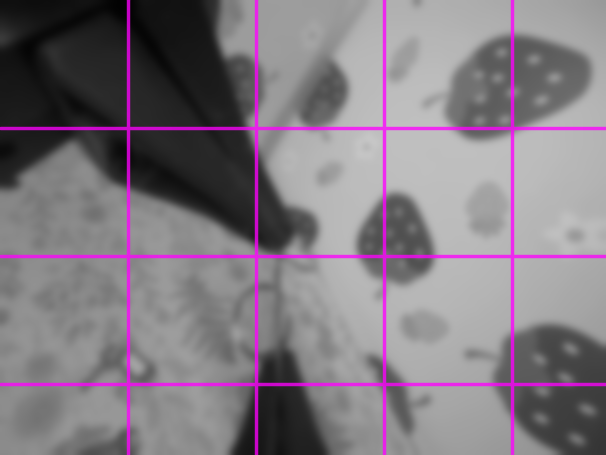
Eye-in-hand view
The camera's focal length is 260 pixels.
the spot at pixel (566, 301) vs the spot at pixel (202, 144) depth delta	35.2 cm
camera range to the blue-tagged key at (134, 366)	30.2 cm
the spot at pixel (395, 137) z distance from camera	60.6 cm
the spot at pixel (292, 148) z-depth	81.6 cm
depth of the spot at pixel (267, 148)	86.1 cm
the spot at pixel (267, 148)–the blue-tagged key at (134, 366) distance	70.3 cm
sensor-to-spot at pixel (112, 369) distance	29.0 cm
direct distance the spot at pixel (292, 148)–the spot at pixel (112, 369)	69.0 cm
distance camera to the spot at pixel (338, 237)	69.0 cm
